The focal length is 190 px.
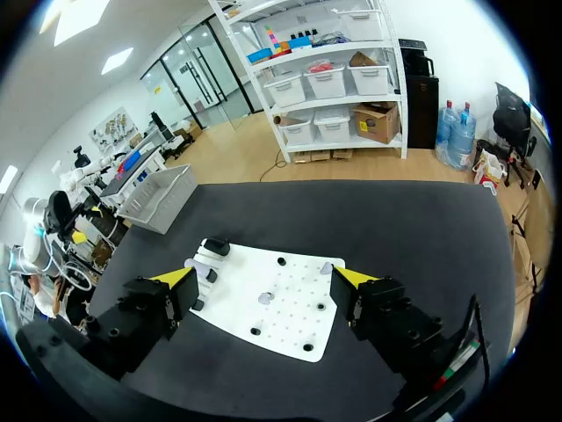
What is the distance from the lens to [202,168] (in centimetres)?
253.0

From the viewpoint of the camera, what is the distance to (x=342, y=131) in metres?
1.371

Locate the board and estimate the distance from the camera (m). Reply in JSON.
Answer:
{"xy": [291, 329], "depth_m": 0.214}

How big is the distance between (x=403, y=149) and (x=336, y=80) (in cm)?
80.7

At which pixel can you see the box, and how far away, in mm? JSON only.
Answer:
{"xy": [162, 198], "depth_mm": 466}

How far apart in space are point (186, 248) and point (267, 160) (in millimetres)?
1702

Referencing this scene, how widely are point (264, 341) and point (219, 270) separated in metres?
0.159

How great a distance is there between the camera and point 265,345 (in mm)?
207

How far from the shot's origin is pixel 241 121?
3.319 meters

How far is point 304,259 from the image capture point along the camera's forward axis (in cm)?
28.2

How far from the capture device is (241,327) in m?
0.237

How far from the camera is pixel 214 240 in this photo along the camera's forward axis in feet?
1.128

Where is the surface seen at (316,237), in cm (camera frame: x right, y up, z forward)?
(7.9, -5.5, 30.7)

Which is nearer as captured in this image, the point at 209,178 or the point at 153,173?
the point at 153,173

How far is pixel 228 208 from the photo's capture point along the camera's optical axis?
450 mm

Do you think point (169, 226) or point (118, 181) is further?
point (118, 181)

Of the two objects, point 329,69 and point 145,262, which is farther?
point 329,69

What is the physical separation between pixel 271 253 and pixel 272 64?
138.2 cm

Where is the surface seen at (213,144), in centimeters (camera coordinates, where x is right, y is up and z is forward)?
(-98.2, 105.3, 301.3)
